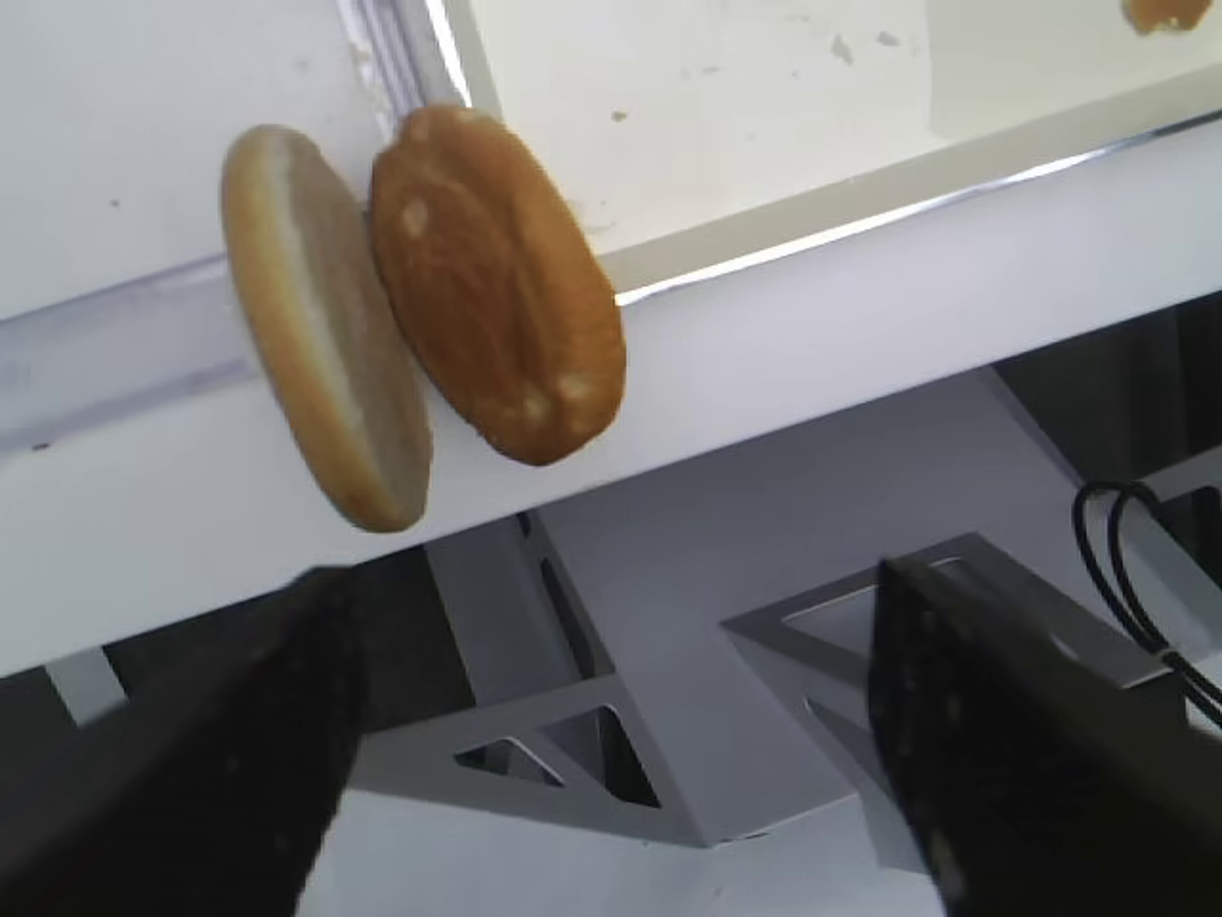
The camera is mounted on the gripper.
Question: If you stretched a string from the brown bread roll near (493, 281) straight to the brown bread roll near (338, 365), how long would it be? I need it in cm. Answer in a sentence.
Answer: The segment joining the brown bread roll near (493, 281) and the brown bread roll near (338, 365) has a length of 4.1 cm.

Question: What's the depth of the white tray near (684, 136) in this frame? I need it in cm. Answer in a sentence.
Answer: The white tray near (684, 136) has a depth from the camera of 26.5 cm.

